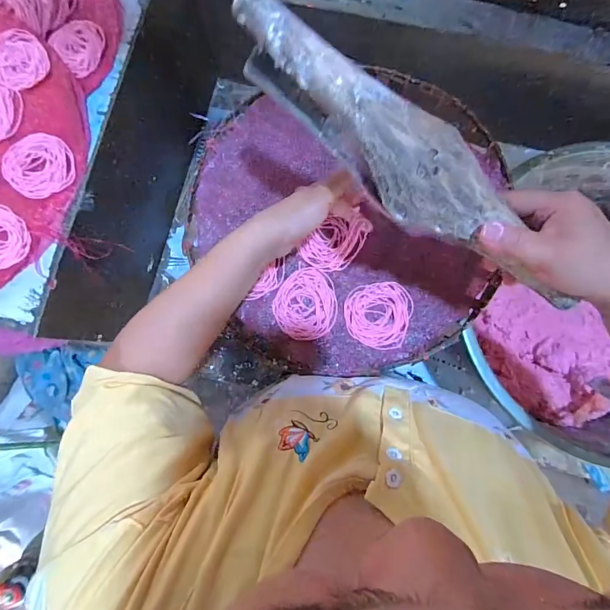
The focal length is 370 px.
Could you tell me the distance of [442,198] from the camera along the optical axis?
0.260 meters

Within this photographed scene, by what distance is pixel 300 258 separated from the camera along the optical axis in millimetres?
438

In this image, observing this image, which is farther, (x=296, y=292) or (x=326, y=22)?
(x=326, y=22)

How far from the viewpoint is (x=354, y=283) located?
43.5 centimetres

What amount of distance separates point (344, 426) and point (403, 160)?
219mm

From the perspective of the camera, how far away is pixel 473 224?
0.868ft

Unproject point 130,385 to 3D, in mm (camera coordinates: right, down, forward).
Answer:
(-146, 68, 309)

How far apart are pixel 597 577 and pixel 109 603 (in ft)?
0.870

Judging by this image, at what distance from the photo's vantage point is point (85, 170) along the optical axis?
16.83 inches

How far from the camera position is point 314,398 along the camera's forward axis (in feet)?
1.147

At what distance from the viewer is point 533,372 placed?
0.542 metres

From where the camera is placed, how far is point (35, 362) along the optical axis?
121.4 cm

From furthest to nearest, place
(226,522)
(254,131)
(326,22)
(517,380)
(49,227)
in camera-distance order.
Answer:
(326,22) → (517,380) → (254,131) → (49,227) → (226,522)

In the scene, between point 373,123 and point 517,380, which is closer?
point 373,123

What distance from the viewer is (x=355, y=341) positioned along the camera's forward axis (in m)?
0.424

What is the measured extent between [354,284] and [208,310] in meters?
0.176

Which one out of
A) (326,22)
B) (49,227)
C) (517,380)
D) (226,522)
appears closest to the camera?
(226,522)

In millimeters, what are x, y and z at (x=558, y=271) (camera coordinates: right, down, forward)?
(180, -24, 262)

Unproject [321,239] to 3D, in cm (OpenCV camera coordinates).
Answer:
(2.0, -7.7, 43.8)

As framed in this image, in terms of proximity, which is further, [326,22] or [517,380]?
[326,22]

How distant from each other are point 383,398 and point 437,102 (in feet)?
1.217

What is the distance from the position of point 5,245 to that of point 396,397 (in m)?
0.451

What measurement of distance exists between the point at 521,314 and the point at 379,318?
0.295 m
